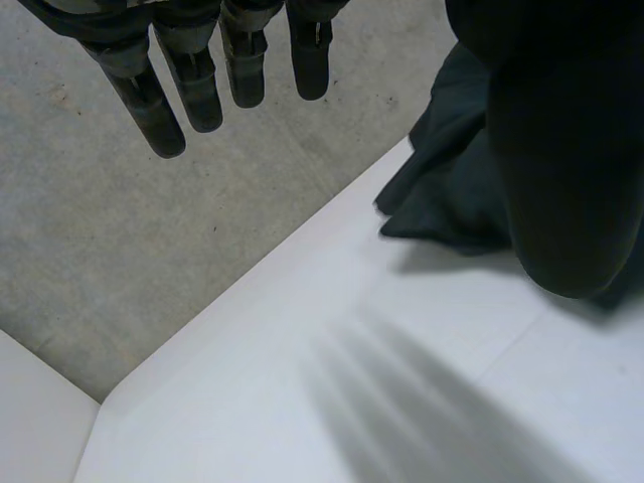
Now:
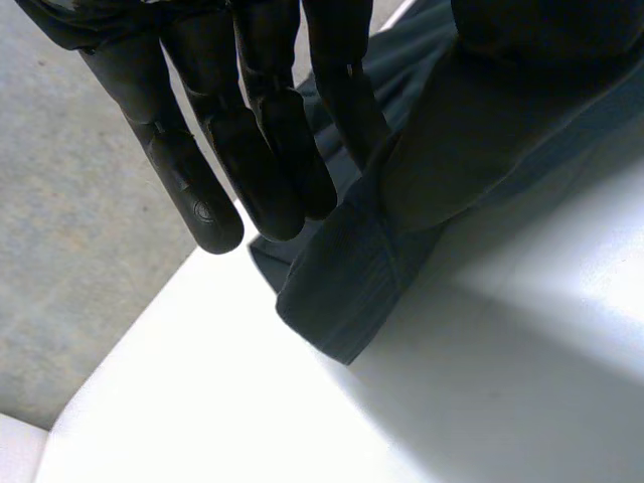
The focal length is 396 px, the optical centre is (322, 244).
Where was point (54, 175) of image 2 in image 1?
[150, 190]
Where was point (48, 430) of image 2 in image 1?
[100, 403]
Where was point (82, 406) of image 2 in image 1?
[133, 387]
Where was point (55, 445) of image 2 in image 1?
[107, 416]
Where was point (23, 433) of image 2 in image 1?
[82, 400]
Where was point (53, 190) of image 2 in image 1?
[147, 202]
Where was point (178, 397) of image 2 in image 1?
[225, 396]
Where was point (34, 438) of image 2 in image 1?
[88, 408]
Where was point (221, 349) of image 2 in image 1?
[268, 363]
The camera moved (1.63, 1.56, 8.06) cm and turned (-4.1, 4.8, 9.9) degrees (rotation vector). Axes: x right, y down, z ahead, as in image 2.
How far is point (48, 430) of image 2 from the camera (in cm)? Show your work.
Same point in image 1: (100, 403)
Lens distortion: small
Without the rotation = (100, 403) rotated by (4.1, -4.8, -9.9) degrees = (91, 417)
Parallax in x = 91 − 48 = 43 px
Pixels from centre = 91 − 322 = -231 px
Depth = (focal length × move right − pixels from centre × move ahead) ÷ parallax = (396 × 1.63 − (-231) × 8.06) ÷ 43 = (645.48 − (-1861.86)) ÷ 43 = 2507.34 ÷ 43 = 58.3 cm
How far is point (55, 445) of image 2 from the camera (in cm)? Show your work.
Same point in image 1: (107, 416)
Lens distortion: small
Without the rotation = (107, 416) rotated by (4.1, -4.8, -9.9) degrees = (102, 428)
Parallax in x = 102 − 55 = 47 px
Pixels from centre = 102 − 322 = -220 px
Depth = (focal length × move right − pixels from centre × move ahead) ÷ parallax = (396 × 1.63 − (-220) × 8.06) ÷ 47 = (645.48 − (-1773.2)) ÷ 47 = 2418.68 ÷ 47 = 51.5 cm
